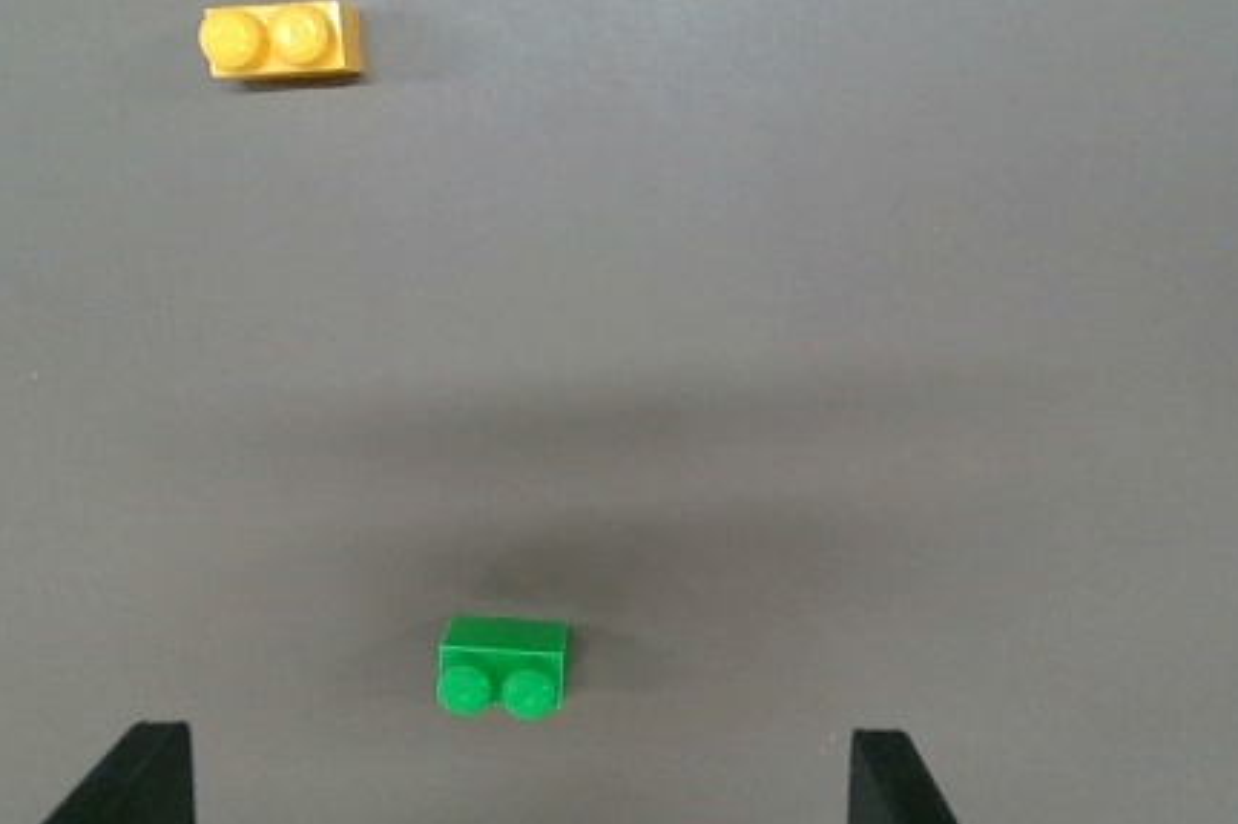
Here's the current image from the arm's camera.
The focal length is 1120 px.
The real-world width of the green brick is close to 1.7 inches.
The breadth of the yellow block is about 1.3 inches.
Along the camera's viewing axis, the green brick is 21.8 inches out.
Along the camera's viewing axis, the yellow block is 19.6 inches out.
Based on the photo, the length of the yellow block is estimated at 2.8 inches.
